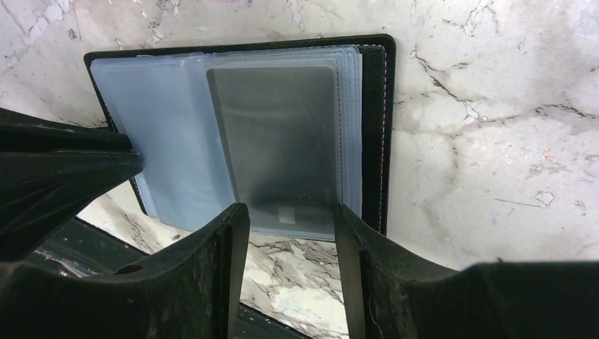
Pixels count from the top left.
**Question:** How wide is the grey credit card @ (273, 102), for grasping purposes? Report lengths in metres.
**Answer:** 0.056 metres

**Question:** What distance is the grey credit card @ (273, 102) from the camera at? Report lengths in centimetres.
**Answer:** 13.4 centimetres

